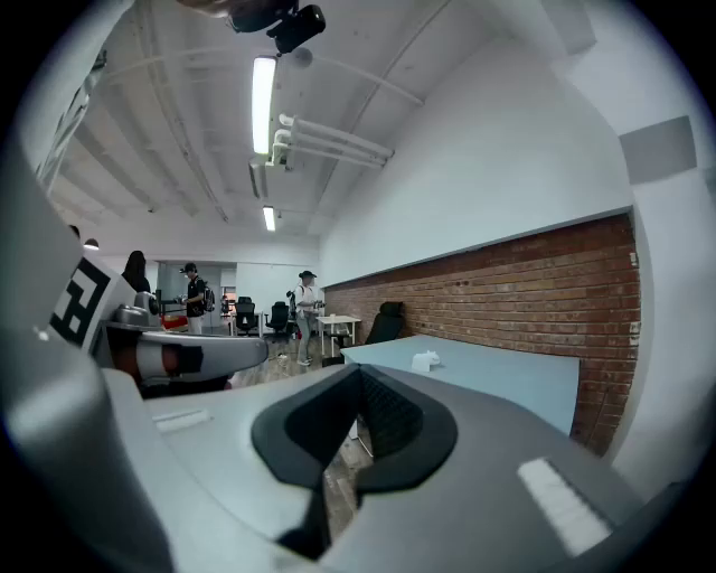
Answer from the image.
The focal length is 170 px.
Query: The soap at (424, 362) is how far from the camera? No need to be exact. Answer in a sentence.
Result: Its depth is about 0.7 meters.
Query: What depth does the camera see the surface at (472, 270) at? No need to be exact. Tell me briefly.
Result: Approximately 1.1 meters.
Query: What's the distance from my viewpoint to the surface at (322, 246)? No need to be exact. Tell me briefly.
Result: Close to 4.7 meters.
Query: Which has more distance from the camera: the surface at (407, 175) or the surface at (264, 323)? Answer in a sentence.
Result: The surface at (264, 323) is further away.
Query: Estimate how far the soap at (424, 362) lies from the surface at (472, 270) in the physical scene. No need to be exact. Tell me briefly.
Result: Looks like 0.8 meters.
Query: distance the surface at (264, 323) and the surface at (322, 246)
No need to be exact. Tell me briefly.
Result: About 2.7 meters.
